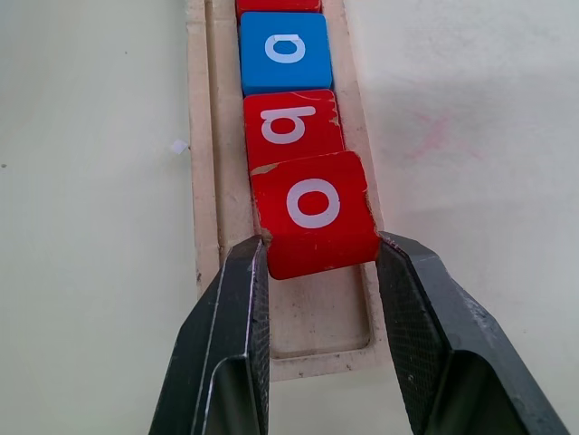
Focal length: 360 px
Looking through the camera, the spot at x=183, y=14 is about 5.3 in away.
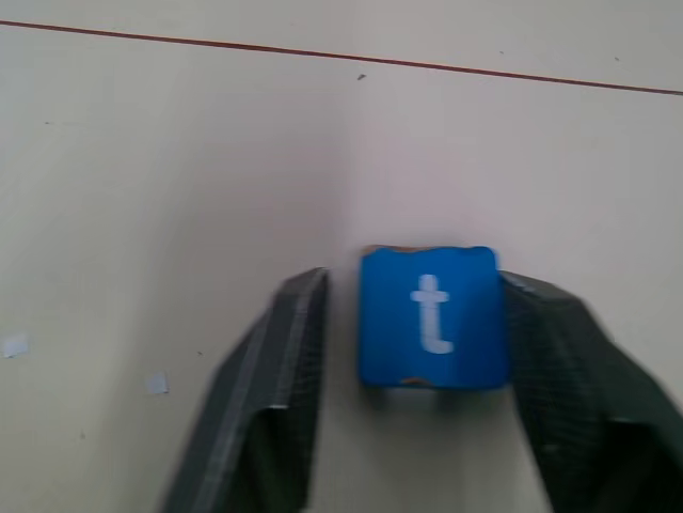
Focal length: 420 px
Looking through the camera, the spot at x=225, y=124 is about 5.1 in away.
